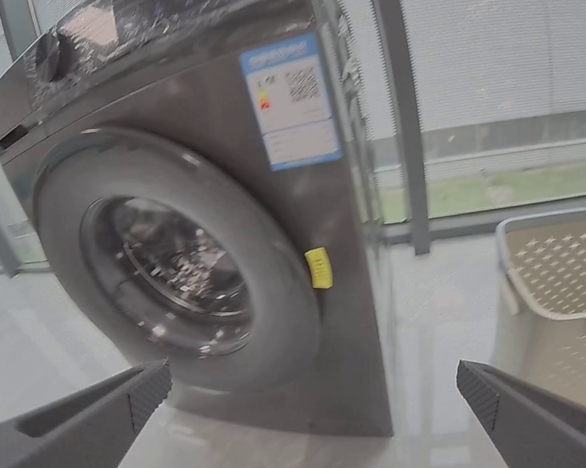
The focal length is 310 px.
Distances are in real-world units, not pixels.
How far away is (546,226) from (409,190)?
46.3 centimetres

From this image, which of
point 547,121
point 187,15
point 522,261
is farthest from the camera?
point 547,121

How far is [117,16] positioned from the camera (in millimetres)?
233

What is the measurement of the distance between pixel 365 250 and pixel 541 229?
1.430 ft

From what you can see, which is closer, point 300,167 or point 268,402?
point 300,167

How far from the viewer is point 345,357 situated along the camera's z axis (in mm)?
424

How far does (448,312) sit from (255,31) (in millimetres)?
833

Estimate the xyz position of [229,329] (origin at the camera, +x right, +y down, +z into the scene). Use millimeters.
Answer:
(-109, 165, 520)

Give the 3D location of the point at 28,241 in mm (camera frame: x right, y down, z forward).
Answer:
(-1921, 86, 1840)

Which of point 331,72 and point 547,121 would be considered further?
point 547,121

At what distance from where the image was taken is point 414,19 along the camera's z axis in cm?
71.5

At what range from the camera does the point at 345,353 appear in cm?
42.0

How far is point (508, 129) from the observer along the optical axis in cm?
84.0

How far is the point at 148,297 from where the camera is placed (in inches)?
21.82

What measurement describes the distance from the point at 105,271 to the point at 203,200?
290mm

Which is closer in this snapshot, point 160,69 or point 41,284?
point 160,69

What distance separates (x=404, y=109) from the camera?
78.6 cm

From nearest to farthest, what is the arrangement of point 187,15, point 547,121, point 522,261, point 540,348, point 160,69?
point 187,15
point 160,69
point 540,348
point 522,261
point 547,121

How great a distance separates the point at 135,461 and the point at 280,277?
2.306 feet

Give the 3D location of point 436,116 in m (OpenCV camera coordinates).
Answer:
(0.453, -0.365, 0.869)

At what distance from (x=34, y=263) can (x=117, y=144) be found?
2411 millimetres

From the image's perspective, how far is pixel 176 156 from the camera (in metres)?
0.31

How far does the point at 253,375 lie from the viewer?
0.49m
